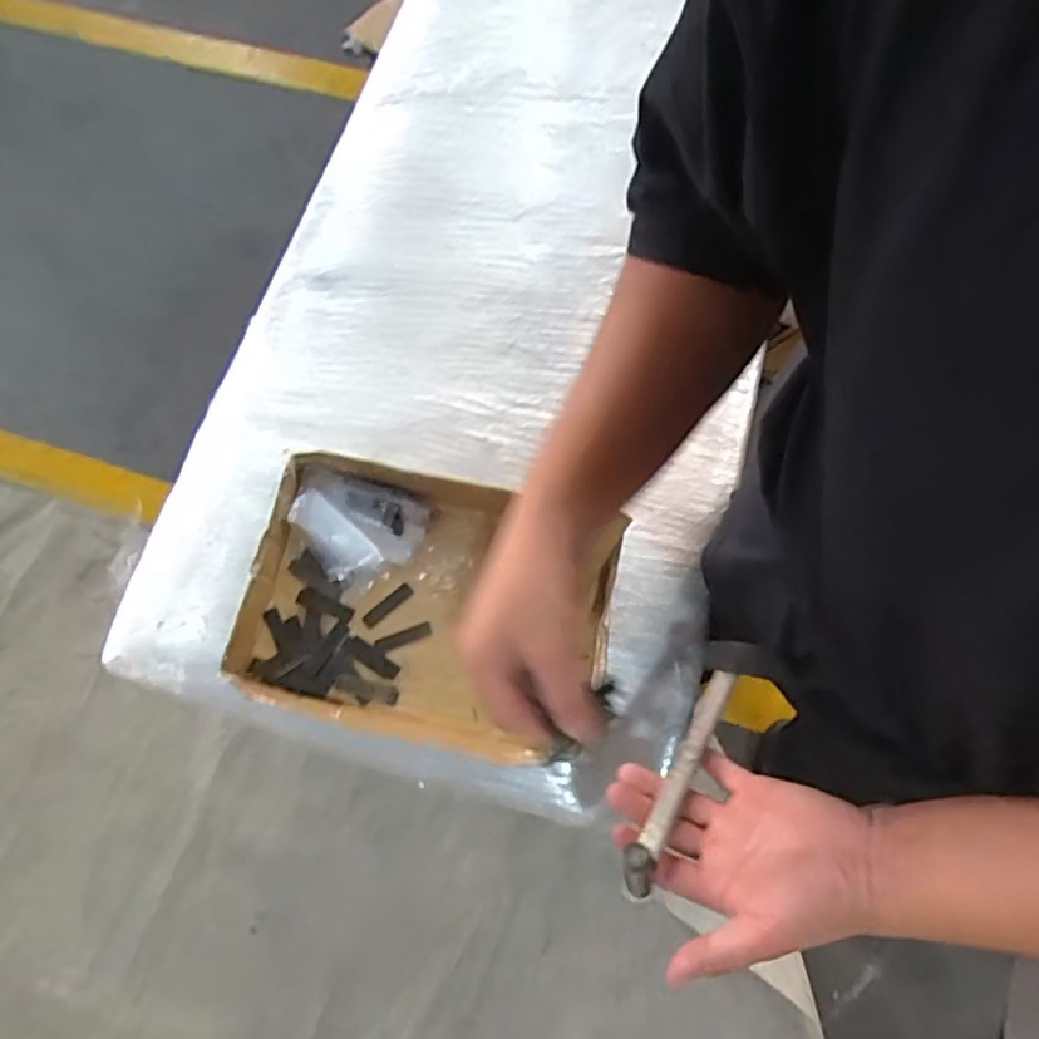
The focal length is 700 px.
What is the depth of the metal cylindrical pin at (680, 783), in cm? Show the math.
Edges: (719, 670), (627, 897)
Physical span: about 17.5 cm
Span in the image = sqrt((719 - 627)^2 + (897 - 670)^2) = 245 px
Depth = focal length * physical span / span in the image = 700 * 17.5 / 245 = 50.0 cm
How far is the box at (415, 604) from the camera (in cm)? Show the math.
Edges: (251, 571), (605, 650)
Physical span: about 35.0 cm
Span in the image = sqrt((605 - 251)^2 + (650 - 571)^2) = 363 px
Depth = focal length * physical span / span in the image = 700 * 35.0 / 363 = 67.5 cm
